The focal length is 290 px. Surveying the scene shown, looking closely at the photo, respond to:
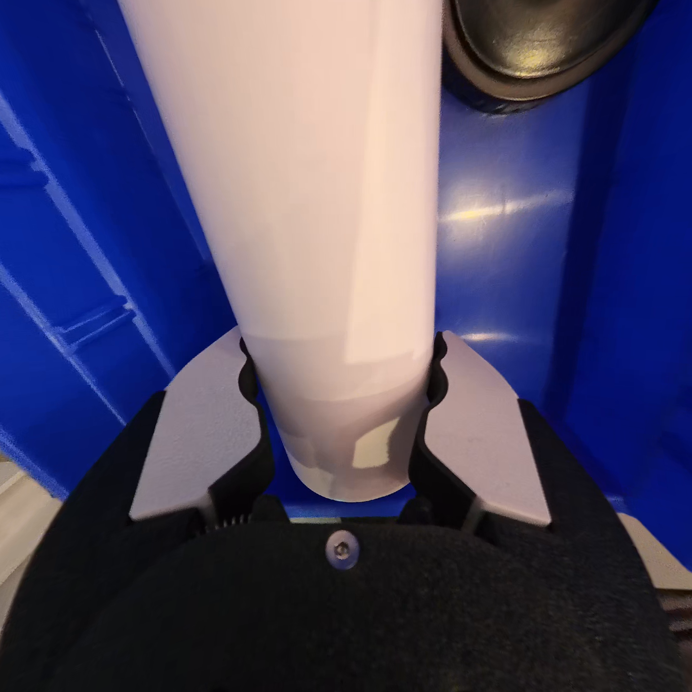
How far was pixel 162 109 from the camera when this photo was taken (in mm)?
65

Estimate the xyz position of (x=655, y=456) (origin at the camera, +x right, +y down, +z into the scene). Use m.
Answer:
(0.128, 0.046, 0.120)

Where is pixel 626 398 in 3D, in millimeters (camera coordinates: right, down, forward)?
(125, 23, 129)

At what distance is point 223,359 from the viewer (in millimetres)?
102

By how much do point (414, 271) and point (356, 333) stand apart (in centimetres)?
2.4

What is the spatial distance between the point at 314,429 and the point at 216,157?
0.275 feet

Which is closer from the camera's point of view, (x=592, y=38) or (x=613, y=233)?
(x=592, y=38)

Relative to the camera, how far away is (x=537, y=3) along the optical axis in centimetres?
8.1

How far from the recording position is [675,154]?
0.091 meters

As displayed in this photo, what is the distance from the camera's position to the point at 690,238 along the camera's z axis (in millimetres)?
92

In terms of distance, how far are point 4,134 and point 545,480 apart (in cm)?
17.0

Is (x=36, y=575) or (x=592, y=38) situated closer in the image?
(x=36, y=575)

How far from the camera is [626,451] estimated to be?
13.4cm

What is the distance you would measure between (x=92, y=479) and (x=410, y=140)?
103 mm

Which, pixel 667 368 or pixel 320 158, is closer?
pixel 320 158

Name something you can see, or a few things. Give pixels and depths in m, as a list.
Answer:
- blue bin (524, 262): 0.137 m
- pale pink bottle (299, 209): 0.065 m
- dark round lid (532, 45): 0.086 m

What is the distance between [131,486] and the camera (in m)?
0.062

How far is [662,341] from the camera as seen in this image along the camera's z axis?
10.8 centimetres
